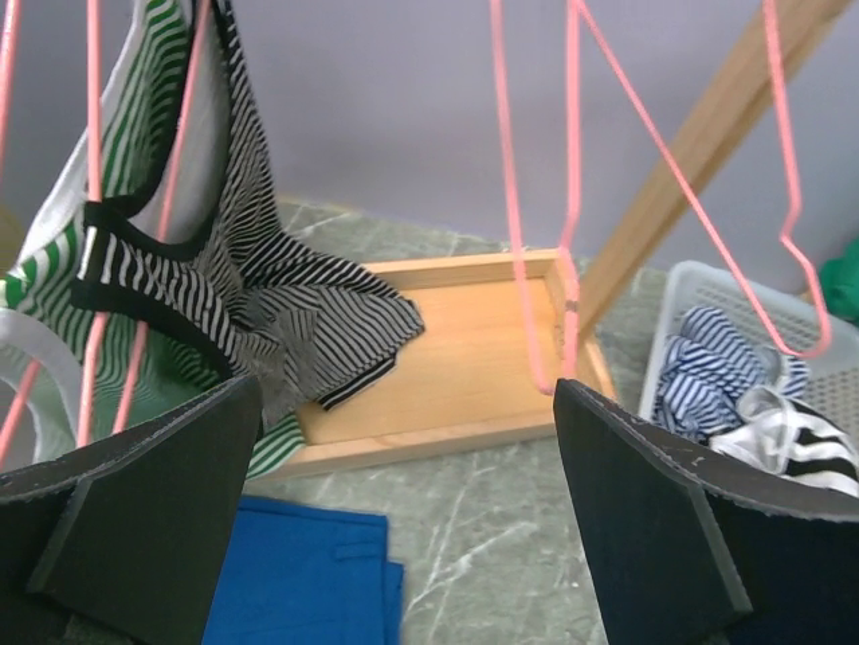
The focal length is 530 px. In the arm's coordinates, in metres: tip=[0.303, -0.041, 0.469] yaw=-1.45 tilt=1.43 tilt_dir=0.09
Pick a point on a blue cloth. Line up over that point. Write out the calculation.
Blue cloth: at (309, 577)
Spot straight below the gripper: (349, 566)
Error right in the picture ~ -0.038 m
Error up in the picture ~ -0.011 m
Picture right, in the arm's axes = (cos(yaw), sin(yaw)) = (cos(-1.45), sin(-1.45)) = (0.121, -0.993)
Picture up, in the arm's axes = (-sin(yaw), cos(yaw)) = (0.993, 0.121)
Move = error right * picture right + error up * picture up = -0.038 * (0.121, -0.993) + (-0.011) * (0.993, 0.121) = (-0.016, 0.036) m
New position = tip + move = (0.303, -0.041) + (-0.016, 0.036) = (0.287, -0.005) m
Length of the move = sqrt((-0.016)**2 + 0.036**2) = 0.039 m
Lined up to begin with (within 0.02 m)? 0.039 >= 0.02, so no
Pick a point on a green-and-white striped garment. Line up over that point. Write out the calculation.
Green-and-white striped garment: at (34, 289)
Spot straight below the gripper: (349, 566)
Error right in the picture ~ -0.141 m
Error up in the picture ~ 0.052 m
Picture right, in the arm's axes = (cos(yaw), sin(yaw)) = (cos(-1.45), sin(-1.45)) = (0.121, -0.993)
Picture up, in the arm's axes = (-sin(yaw), cos(yaw)) = (0.993, 0.121)
Move = error right * picture right + error up * picture up = -0.141 * (0.121, -0.993) + 0.052 * (0.993, 0.121) = (0.035, 0.146) m
New position = tip + move = (0.303, -0.041) + (0.035, 0.146) = (0.338, 0.105) m
Length of the move = sqrt(0.035**2 + 0.146**2) = 0.150 m
Lined up to begin with (within 0.02 m)? 0.150 >= 0.02, so no
